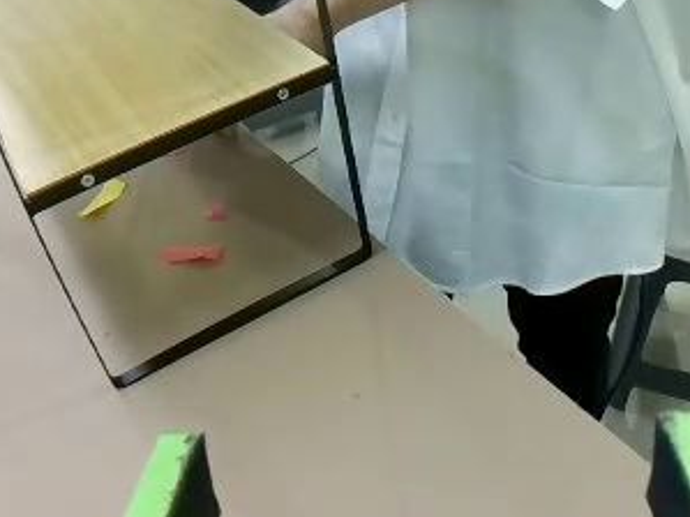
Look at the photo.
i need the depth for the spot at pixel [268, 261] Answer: 63cm
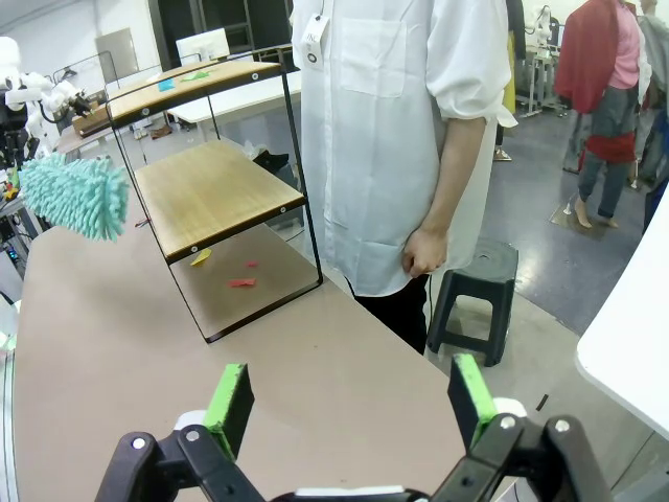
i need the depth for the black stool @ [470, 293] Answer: 131cm
